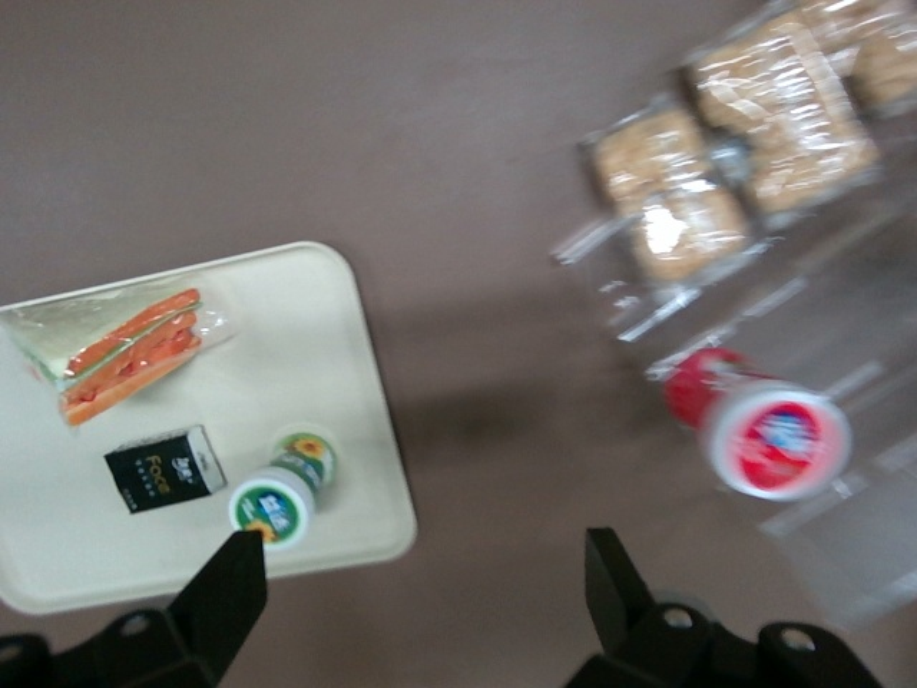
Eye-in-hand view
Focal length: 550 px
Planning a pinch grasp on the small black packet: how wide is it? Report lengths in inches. 3.0 in
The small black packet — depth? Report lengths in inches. 16.7 in
